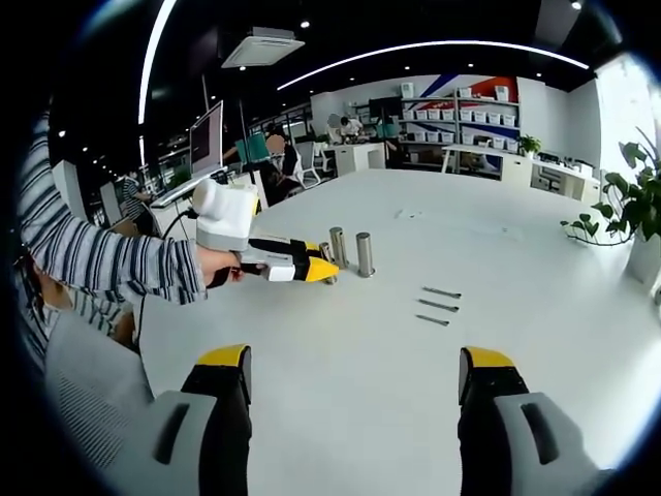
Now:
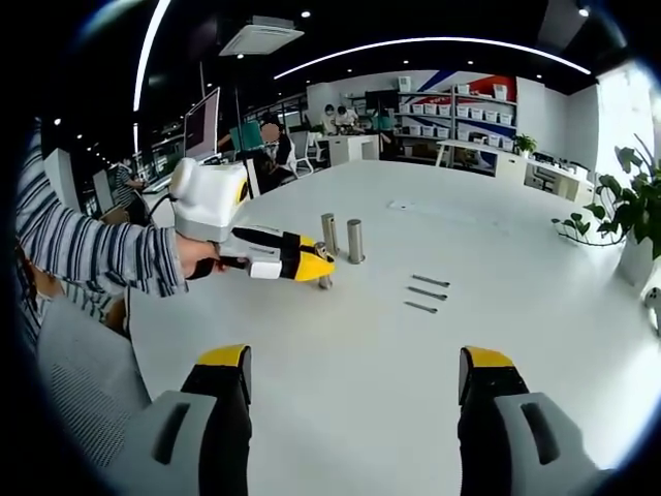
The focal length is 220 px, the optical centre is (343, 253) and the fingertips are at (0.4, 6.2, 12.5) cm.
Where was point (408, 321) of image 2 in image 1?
[419, 334]
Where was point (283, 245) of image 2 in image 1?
[293, 251]
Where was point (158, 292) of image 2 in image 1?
[178, 300]
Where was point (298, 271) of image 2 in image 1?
[308, 274]
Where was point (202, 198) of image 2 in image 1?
[224, 214]
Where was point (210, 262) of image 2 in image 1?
[226, 272]
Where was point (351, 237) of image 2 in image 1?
[361, 250]
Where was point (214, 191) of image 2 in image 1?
[234, 208]
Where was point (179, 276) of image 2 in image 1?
[200, 284]
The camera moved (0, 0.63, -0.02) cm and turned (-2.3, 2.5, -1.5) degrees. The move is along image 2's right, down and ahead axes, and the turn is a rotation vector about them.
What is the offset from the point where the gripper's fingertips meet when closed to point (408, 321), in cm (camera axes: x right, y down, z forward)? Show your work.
Same point in image 1: (419, 334)
Lens distortion: small
With the camera's turn undone = (419, 334) rotated by (2.3, -2.5, 1.5) degrees = (405, 325)
Disparity in y = 325 - 321 = 4 px, too small to triangulate
Depth ≈ 22.7 cm
Right of the camera ≈ 7.1 cm
Down from the camera ≈ 7.5 cm
Offset = (right, down, depth) - fingertips = (7.1, 7.5, 22.7) - (0.4, 6.2, 12.5) = (6.7, 1.3, 10.2) cm
Between the fingers? no
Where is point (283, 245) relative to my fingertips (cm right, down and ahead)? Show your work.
Same point in image 1: (293, 251)
Lens distortion: small
With the camera's turn undone = (293, 251) rotated by (2.3, -2.5, 1.5) degrees = (283, 241)
Disparity in y = 241 - 245 = -4 px, too small to triangulate
Depth ≈ 24.5 cm
Right of the camera ≈ -6.9 cm
Down from the camera ≈ -1.0 cm
Offset = (right, down, depth) - fingertips = (-6.9, -1.0, 24.5) - (0.4, 6.2, 12.5) = (-7.3, -7.2, 12.0) cm
Between the fingers? no
